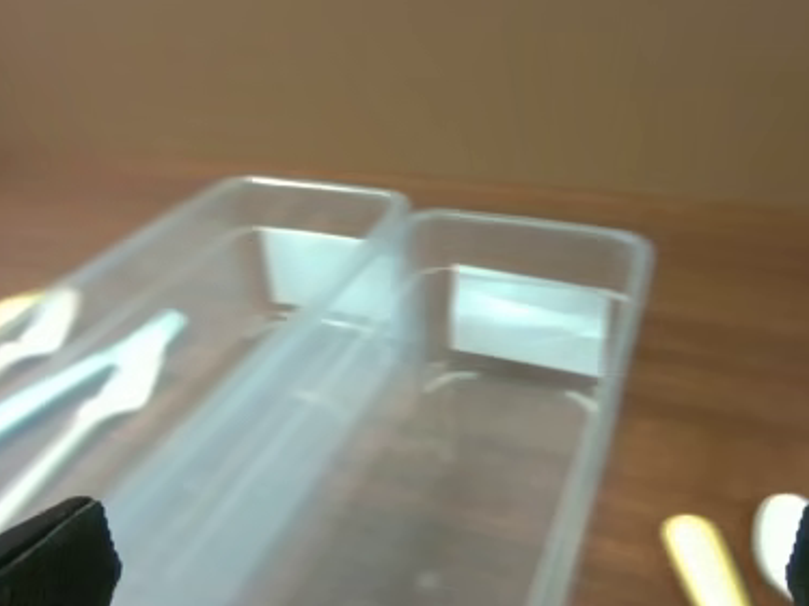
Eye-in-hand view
To grab the thin white plastic spoon @ (784,507), do I steer left or right? Reply in plain English.
Answer: The lateral correction needed for the thin white plastic spoon @ (784,507) is to the right.
How much further along its pointing direction must the tool tip go to reach the level of the thin white plastic spoon @ (784,507)? Give it in mm. Reply in plain English.
Answer: Counting only the direction the gripper points, the thin white plastic spoon @ (784,507) is ahead of the jaw tips by 175 millimetres.
